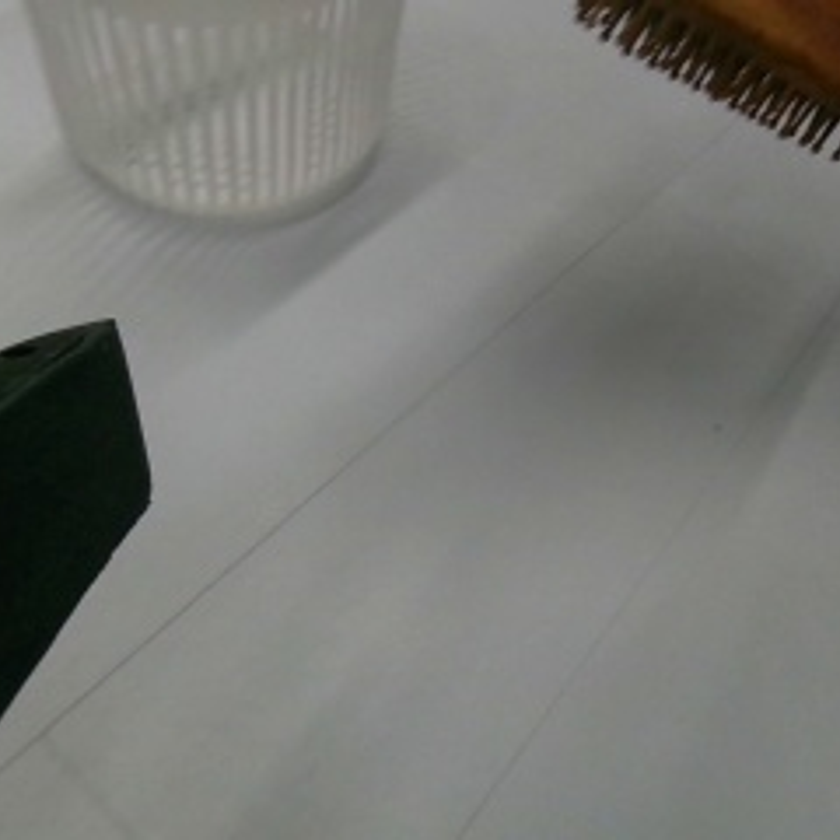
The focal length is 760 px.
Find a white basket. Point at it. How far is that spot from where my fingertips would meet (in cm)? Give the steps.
Where the fingertips would meet: at (495, 387), depth ≈ 10.8 cm
White basket: at (222, 96), depth ≈ 22.9 cm
Ahead = object depth - fingertip depth = 22.9 - 10.8 = 12.1 cm
Right of the fingertips ≈ -7.7 cm
Down from the fingertips ≈ -9.4 cm
Total distance = √(ahead² + right² + down²) = √(12.1² + (-7.7)² + (-9.4)²) = 17.1 cm
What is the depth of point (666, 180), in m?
0.347
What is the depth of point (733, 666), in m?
0.231
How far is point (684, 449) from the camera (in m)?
0.270
